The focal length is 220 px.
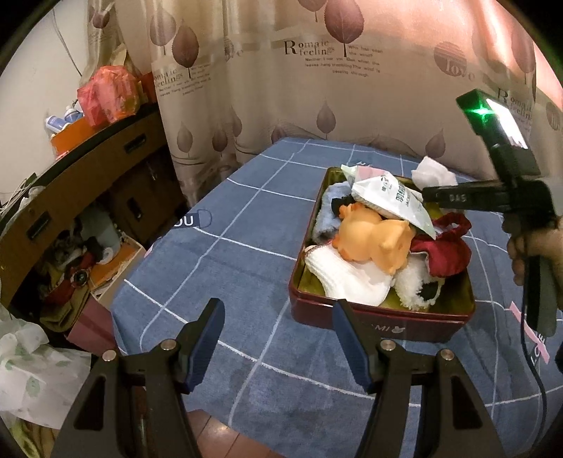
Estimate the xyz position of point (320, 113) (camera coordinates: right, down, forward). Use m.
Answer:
(0.109, -0.332, 0.475)

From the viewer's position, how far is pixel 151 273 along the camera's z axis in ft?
0.811

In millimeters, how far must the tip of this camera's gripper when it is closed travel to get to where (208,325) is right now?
52

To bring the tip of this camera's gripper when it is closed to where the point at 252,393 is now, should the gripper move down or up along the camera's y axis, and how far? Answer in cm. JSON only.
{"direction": "down", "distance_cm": 8.8}

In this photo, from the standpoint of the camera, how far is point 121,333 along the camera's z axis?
0.643 feet

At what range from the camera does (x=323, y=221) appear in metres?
0.247

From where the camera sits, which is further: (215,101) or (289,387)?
(215,101)

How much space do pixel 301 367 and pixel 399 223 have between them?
0.144m

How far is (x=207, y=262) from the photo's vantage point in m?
0.258

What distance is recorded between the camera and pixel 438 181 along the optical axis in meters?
0.190

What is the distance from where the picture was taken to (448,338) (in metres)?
0.142

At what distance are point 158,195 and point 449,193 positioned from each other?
860mm

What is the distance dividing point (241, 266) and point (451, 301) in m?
0.243

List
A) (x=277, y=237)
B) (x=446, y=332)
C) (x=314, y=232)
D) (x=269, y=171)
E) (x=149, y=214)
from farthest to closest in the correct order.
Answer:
(x=149, y=214), (x=269, y=171), (x=277, y=237), (x=314, y=232), (x=446, y=332)

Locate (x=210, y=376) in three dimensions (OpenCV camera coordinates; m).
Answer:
(-0.059, 0.117, 0.158)

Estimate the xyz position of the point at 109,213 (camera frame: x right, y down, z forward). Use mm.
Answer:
(-691, -120, 686)

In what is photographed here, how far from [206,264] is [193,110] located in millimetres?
501

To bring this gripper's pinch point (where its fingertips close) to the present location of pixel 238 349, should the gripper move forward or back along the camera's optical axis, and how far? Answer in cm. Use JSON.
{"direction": "forward", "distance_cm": 4.6}

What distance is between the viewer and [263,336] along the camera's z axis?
18.5cm

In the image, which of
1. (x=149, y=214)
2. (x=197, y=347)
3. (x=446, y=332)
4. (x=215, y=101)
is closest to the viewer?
(x=197, y=347)

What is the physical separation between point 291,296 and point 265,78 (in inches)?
21.56

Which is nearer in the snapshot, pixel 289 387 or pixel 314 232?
pixel 289 387

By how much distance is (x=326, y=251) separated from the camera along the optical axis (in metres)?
0.207

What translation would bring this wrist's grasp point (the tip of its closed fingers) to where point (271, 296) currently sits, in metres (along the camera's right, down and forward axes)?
(-0.006, 0.020, 0.087)

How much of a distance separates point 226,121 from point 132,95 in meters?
0.350

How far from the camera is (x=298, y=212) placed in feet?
1.034

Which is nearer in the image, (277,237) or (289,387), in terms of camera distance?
(289,387)
